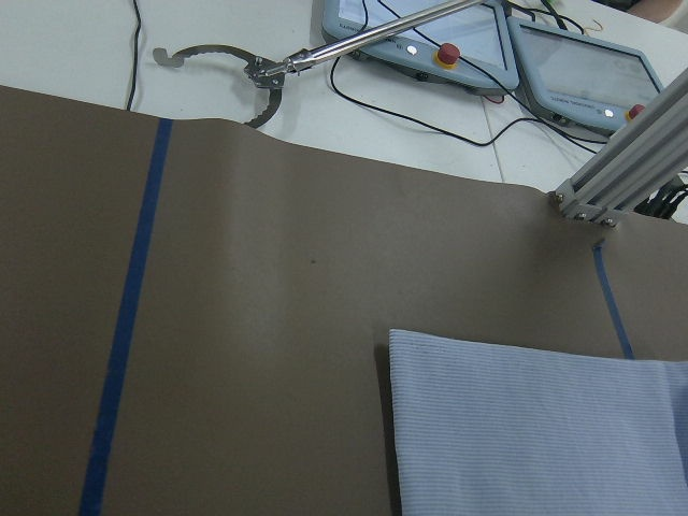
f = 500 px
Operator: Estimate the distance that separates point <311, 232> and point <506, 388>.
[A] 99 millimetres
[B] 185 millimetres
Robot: [B]
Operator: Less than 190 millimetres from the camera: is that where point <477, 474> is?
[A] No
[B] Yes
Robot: [A]
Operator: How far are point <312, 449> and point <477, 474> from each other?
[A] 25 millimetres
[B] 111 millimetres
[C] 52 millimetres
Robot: [B]
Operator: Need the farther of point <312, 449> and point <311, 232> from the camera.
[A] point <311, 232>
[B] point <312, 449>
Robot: [A]
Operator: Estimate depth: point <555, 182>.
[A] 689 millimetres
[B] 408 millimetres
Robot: [A]
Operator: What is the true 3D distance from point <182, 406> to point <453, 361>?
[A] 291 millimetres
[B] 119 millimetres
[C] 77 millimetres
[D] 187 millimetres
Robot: [D]
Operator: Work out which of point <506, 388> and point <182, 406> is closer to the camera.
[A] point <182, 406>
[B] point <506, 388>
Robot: [A]
